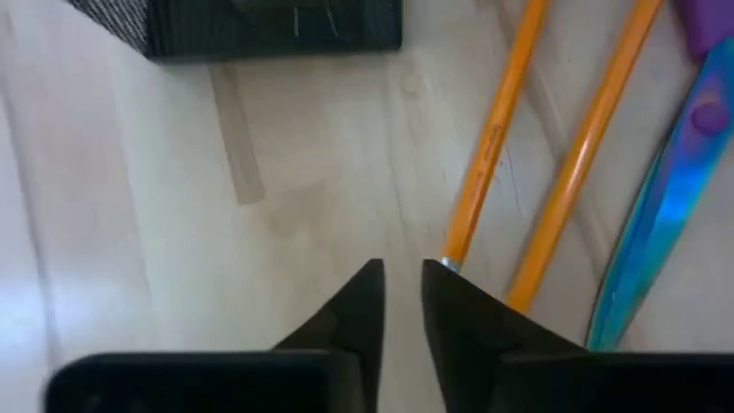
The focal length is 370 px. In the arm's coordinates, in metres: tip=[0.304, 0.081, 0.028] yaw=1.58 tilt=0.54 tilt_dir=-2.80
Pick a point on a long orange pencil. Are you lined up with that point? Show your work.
Long orange pencil: pixel (579, 160)
Going straight down, the gripper lands at: (412, 273)
Error right in the image ≈ 0.059 m
Error up in the image ≈ 0.039 m
Image right, in the arm's axes = (cos(yaw), sin(yaw)) = (cos(1.58), sin(1.58)) = (-0.009, 1.000)
Image up, in the arm's axes = (-sin(yaw), cos(yaw)) = (-1.000, -0.009)
Move = error right * image right + error up * image up = 0.059 * (-0.009, 1.000) + 0.039 * (-1.000, -0.009) = (-0.040, 0.059) m
Goal = tip + move = (0.304, 0.081) + (-0.040, 0.059) = (0.264, 0.140) m
Distance to move = sqrt((-0.040)^2 + 0.059^2) = 0.071 m
Lined up (within 0.02 m)? 0.071 >= 0.02, so no
